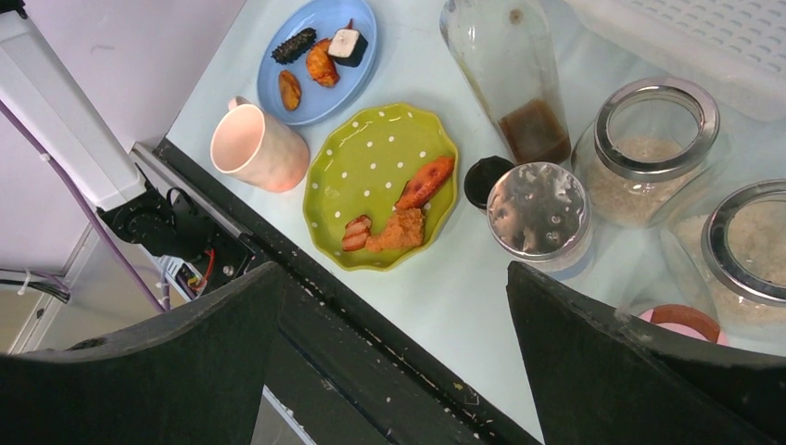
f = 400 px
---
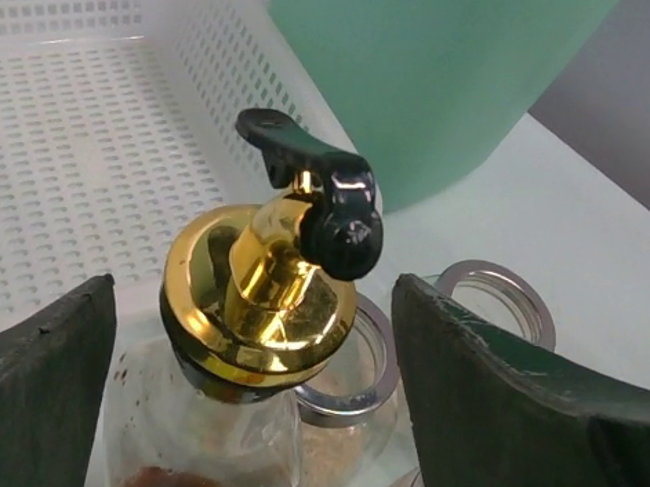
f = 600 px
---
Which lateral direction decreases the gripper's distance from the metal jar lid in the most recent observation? right
